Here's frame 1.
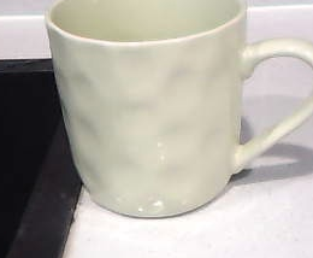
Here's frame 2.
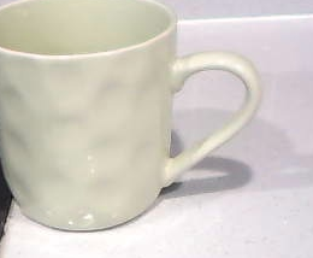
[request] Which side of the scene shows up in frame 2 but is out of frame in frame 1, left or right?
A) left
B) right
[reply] B
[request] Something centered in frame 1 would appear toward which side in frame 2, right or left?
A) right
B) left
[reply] B
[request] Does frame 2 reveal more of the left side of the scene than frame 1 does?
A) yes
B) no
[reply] B
